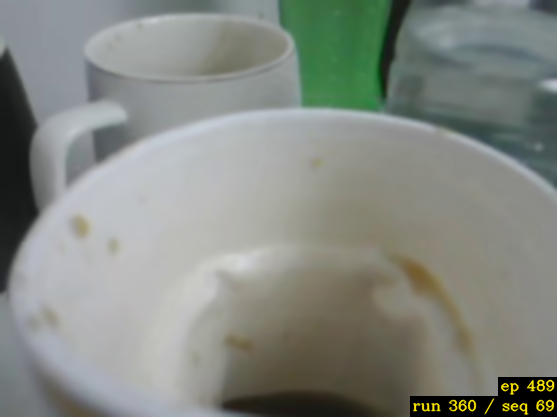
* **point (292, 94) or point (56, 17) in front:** point (292, 94)
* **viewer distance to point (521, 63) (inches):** 5.5
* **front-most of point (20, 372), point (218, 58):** point (20, 372)
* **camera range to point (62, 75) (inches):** 13.2
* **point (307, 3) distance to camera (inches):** 10.6
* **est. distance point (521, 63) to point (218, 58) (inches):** 5.7
